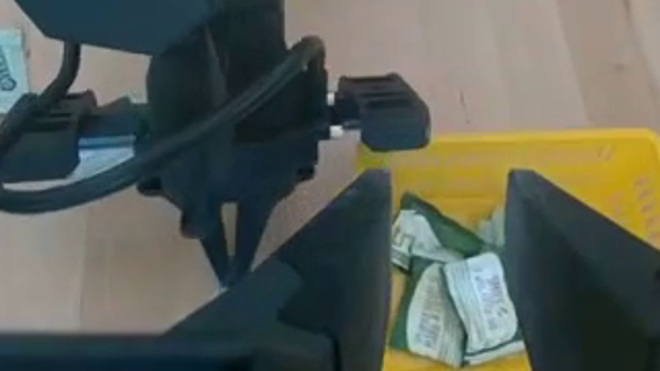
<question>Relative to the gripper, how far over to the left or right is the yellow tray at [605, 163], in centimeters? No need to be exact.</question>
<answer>Should be 11 centimeters to the right.</answer>
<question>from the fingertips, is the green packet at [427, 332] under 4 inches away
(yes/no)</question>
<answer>No.</answer>
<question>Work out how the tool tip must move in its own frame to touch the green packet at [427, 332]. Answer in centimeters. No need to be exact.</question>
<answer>Shift 1 centimeter to the right, 16 centimeters down and 17 centimeters forward.</answer>
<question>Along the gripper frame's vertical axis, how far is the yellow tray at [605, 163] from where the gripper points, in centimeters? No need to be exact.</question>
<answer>For the arm to point straight at the yellow tray at [605, 163], its up/down shift in the gripper's own frame is 10 centimeters down.</answer>
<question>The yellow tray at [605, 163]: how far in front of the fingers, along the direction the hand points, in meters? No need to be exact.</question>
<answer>About 0.22 meters, forward only.</answer>
